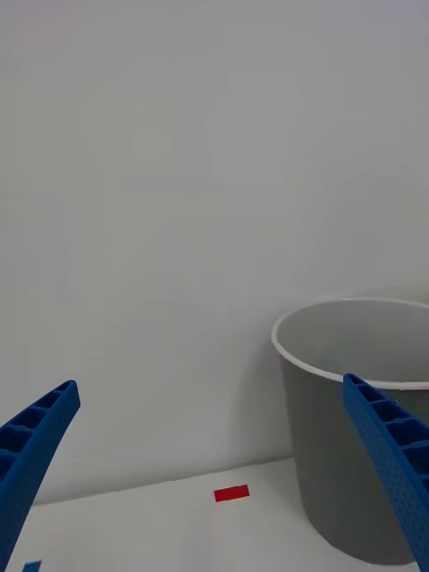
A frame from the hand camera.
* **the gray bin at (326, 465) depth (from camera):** 0.350 m
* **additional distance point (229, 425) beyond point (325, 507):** 0.122 m
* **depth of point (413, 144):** 0.433 m
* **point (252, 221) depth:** 0.427 m
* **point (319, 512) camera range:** 0.388 m
